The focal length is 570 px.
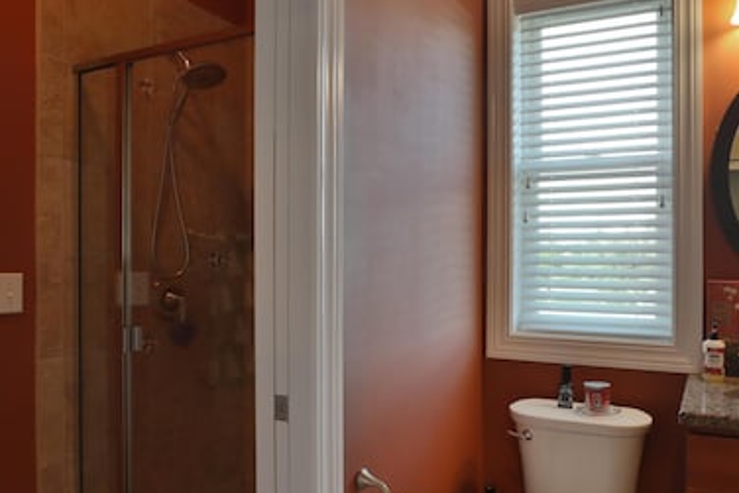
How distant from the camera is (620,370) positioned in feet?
6.42

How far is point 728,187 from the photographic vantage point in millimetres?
1798

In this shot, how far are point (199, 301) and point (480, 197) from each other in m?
1.16

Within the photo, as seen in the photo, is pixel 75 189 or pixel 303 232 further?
pixel 75 189

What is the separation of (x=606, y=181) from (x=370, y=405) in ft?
4.04

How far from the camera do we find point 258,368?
143 centimetres

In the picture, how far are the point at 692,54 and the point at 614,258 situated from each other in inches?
30.3

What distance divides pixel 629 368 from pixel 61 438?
6.61 ft

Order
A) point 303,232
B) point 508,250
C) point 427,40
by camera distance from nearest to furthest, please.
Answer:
point 303,232 < point 427,40 < point 508,250

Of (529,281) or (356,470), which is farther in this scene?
(529,281)

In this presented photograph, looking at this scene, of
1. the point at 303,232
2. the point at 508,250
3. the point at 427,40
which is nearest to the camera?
the point at 303,232

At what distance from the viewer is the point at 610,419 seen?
5.76ft

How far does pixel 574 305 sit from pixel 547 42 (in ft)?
3.43

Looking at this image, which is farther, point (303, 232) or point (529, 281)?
point (529, 281)

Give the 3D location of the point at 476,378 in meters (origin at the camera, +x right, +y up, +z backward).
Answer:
(0.43, -0.52, -2.19)

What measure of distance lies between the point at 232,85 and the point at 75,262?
0.84 m

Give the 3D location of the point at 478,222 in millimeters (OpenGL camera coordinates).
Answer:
(444, 93, -2207)

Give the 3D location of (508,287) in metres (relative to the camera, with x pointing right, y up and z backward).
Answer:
(0.56, -0.16, -2.18)

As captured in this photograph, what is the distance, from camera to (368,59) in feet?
5.10

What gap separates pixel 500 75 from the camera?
2204 mm

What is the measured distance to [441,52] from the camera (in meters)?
1.92

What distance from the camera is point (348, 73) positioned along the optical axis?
4.83 ft

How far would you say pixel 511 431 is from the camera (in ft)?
6.85
